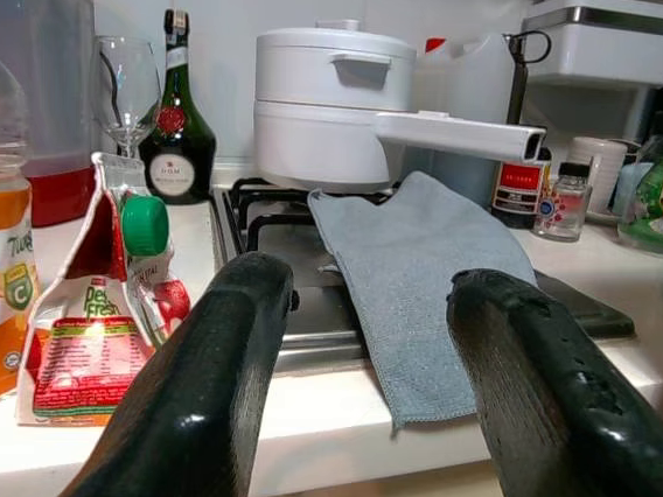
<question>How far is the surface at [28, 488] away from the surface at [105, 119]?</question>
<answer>47.3 centimeters</answer>
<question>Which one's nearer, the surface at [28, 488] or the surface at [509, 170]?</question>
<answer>The surface at [28, 488]</answer>
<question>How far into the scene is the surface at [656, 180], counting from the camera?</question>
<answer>55.3 centimeters</answer>
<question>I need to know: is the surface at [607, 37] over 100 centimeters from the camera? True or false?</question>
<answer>False</answer>
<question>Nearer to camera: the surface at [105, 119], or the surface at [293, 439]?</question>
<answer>The surface at [293, 439]</answer>
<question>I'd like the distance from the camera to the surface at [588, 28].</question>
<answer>67.6 centimeters</answer>
